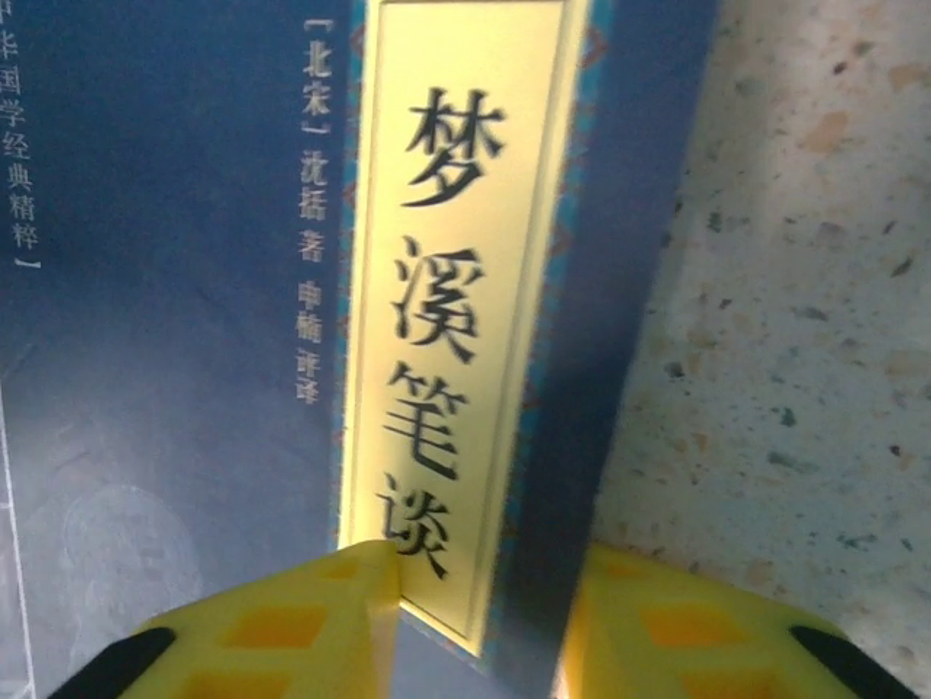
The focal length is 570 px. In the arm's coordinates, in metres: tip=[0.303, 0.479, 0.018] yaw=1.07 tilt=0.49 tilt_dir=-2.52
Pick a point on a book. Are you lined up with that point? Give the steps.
Book: at (176, 291)
Going straight down, the gripper lands at: (476, 567)
Offset right in the image: about -0.057 m
Offset up in the image: about 0.043 m
Image right, in the arm's axes = (cos(yaw), sin(yaw)) = (cos(1.07), sin(1.07)) = (0.480, 0.877)
Image up, in the arm's axes = (-sin(yaw), cos(yaw)) = (-0.877, 0.480)
Move = offset right * image right + offset up * image up = -0.057 * (0.480, 0.877) + 0.043 * (-0.877, 0.480) = (-0.065, -0.029) m
New position = tip + move = (0.303, 0.479) + (-0.065, -0.029) = (0.238, 0.450) m
Length of the move = sqrt((-0.065)^2 + (-0.029)^2) = 0.071 m
Lined up (within 0.02 m)? 0.071 >= 0.02, so no
